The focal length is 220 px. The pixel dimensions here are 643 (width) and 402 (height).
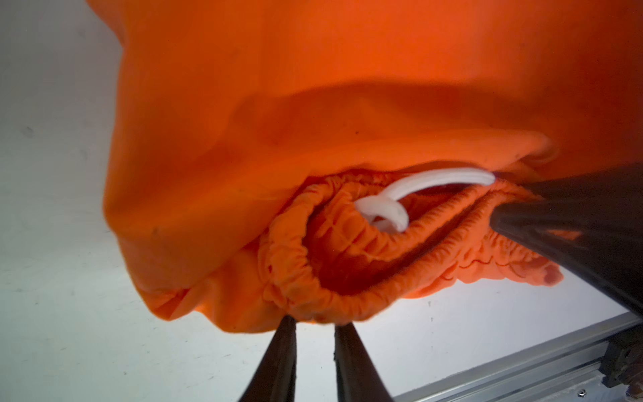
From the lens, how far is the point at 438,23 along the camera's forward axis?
0.10 metres

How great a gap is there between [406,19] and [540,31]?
73 millimetres

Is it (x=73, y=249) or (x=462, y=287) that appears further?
(x=462, y=287)

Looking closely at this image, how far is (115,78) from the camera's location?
94mm

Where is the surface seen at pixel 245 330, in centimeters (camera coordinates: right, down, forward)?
(-3.2, 5.3, 9.7)

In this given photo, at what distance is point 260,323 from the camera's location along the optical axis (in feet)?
0.32

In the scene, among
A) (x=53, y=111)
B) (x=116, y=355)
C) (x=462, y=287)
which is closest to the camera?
(x=53, y=111)

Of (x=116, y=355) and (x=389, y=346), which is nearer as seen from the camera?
(x=116, y=355)

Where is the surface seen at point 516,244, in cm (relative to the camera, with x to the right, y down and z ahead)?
(10.9, 2.4, 12.4)

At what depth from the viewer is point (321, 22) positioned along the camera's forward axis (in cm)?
9.4

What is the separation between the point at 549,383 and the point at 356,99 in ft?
1.17

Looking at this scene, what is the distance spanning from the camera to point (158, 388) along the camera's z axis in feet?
0.48

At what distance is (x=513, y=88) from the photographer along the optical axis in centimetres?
12.0

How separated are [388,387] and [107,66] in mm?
271

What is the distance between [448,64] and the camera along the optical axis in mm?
109

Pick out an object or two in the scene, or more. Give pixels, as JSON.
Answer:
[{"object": "white drawstring", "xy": [428, 179]}]

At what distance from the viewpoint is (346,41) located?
0.321ft
